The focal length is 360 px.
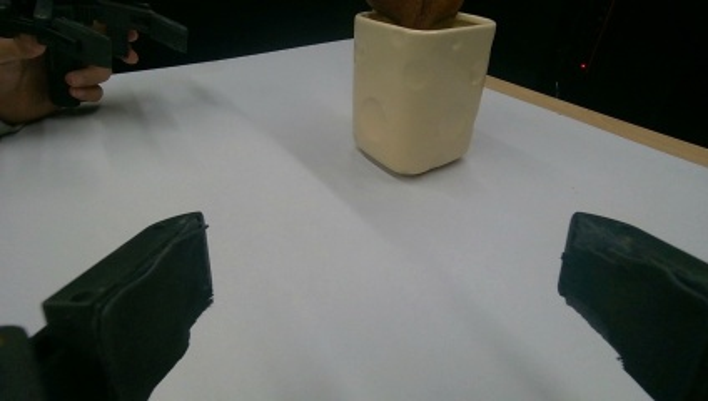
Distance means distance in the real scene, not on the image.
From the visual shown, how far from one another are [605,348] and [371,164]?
0.198 meters

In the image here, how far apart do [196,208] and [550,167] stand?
11.27 inches

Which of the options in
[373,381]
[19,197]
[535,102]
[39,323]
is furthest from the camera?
[535,102]

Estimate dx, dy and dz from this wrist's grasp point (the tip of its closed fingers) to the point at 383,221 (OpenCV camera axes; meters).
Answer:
(0.012, 0.008, 0.136)

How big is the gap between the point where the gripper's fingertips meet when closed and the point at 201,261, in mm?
53

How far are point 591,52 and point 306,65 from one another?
1.780 m

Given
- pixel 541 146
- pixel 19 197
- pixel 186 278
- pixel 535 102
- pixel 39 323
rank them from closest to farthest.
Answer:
pixel 186 278 < pixel 39 323 < pixel 19 197 < pixel 541 146 < pixel 535 102

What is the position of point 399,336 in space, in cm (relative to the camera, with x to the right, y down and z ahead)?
(2.3, 6.7, 17.7)

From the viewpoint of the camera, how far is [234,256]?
219mm

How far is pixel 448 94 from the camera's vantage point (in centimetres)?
25.4

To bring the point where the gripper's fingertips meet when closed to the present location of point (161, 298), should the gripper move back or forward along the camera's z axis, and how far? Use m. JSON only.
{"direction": "back", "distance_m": 0.044}

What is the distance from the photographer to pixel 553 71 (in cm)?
161.2

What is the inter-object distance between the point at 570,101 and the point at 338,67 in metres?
1.714

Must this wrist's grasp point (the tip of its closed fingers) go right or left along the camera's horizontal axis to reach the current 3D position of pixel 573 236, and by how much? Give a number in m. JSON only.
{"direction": "right", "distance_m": 0.042}

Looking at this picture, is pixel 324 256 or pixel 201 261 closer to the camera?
pixel 201 261

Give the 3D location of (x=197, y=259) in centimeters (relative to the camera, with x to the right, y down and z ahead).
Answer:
(-3.5, 1.3, 8.1)

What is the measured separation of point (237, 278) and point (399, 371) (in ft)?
0.334

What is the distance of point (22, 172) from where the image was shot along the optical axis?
29.0cm

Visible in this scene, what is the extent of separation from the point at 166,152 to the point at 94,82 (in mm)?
131

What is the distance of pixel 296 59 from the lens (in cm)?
55.1

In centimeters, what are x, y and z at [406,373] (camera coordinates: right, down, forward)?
(2.4, 7.8, 16.2)

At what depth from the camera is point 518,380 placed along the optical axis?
0.524 feet

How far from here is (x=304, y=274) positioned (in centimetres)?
20.8

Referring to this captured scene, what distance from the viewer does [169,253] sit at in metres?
0.071

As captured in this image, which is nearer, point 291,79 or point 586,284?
point 586,284

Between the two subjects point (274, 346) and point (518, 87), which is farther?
point (518, 87)

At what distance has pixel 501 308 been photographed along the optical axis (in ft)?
0.625
